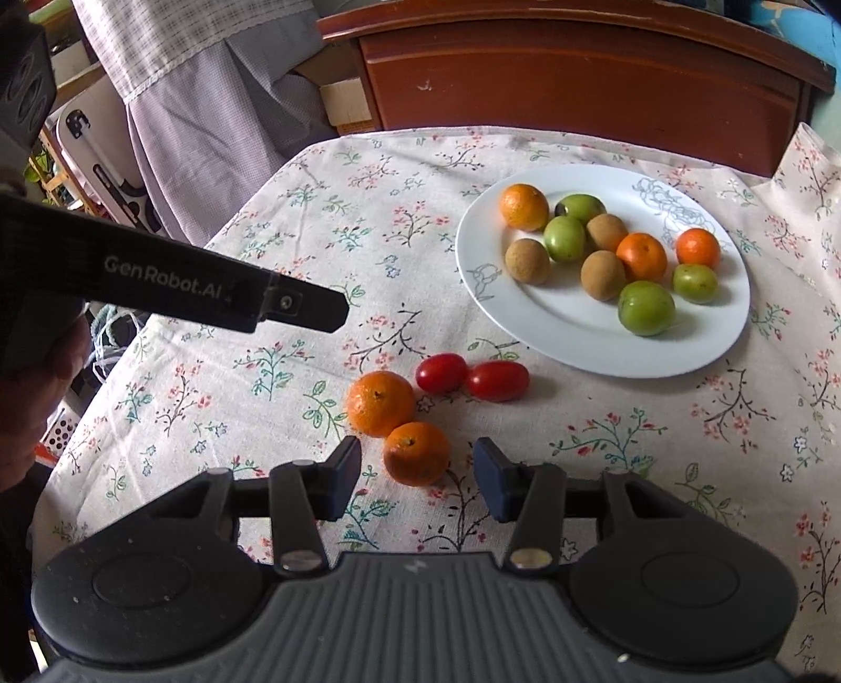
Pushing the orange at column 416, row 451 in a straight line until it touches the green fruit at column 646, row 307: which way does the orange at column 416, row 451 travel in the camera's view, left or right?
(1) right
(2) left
(1) right
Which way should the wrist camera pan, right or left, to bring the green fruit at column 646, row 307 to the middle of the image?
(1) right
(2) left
(1) right
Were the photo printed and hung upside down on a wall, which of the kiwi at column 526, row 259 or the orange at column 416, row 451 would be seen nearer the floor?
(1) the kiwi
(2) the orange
(1) the kiwi
